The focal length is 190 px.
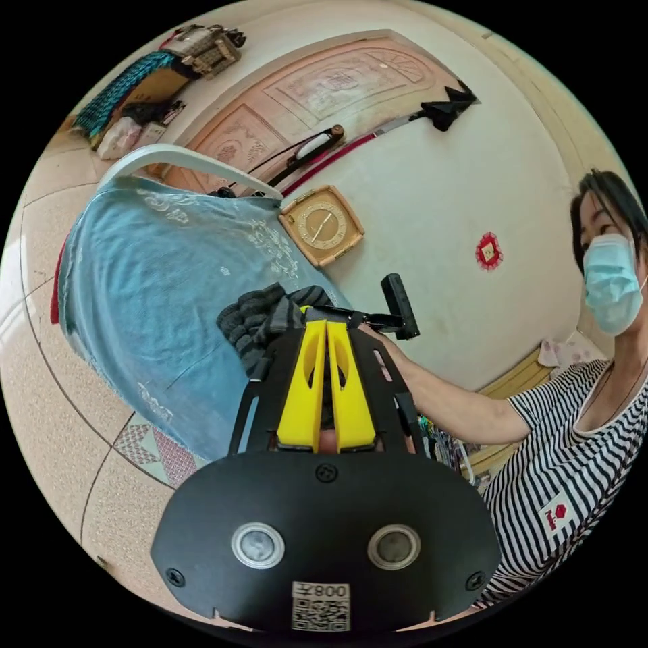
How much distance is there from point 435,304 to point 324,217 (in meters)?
0.984

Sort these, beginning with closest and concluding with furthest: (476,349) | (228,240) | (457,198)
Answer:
1. (228,240)
2. (457,198)
3. (476,349)

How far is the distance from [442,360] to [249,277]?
1645mm

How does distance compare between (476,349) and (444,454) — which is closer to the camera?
(444,454)

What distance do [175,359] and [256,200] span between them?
0.831 m

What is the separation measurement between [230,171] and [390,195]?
3.186 feet

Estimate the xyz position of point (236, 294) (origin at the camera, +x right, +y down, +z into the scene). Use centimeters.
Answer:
(-19.0, -7.5, 37.3)

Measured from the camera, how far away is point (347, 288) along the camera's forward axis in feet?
4.133

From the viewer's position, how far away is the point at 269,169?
0.896 meters

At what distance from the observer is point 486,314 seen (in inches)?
49.78

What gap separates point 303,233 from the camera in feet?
3.294

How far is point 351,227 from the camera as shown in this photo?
1.052 metres

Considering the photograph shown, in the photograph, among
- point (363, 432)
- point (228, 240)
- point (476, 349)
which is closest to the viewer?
point (363, 432)

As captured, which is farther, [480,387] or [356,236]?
[480,387]

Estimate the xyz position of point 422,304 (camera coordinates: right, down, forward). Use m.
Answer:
(0.707, -0.190, 1.278)

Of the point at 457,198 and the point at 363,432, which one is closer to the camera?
the point at 363,432

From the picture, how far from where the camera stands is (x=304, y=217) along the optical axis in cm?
97.2

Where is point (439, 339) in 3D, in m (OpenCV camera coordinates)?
(0.928, 0.074, 1.391)

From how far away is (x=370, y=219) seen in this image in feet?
3.472

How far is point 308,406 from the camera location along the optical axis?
0.239 ft

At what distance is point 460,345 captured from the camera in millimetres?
1405

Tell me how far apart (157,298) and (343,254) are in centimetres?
100.2

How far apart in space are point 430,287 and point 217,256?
1.314m
